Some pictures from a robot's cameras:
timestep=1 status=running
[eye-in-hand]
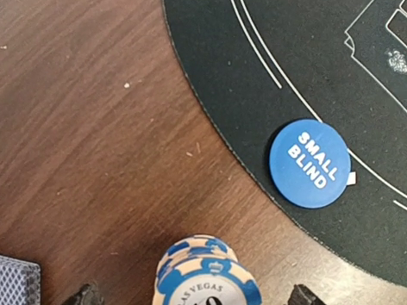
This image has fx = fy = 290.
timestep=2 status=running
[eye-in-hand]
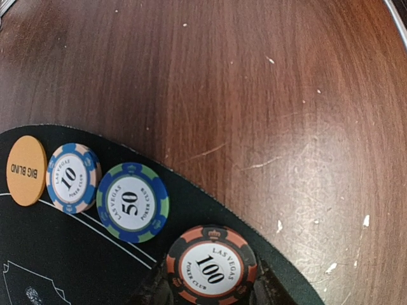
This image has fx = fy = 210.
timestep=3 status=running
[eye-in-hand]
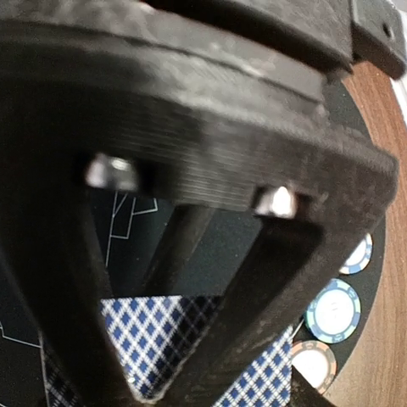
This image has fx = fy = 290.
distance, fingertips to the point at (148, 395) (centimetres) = 4.0
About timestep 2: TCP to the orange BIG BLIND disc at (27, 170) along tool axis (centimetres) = 3.2
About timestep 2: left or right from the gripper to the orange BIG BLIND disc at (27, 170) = left
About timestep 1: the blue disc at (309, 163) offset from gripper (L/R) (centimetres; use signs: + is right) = 6.2
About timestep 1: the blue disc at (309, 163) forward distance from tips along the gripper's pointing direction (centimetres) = 7.0
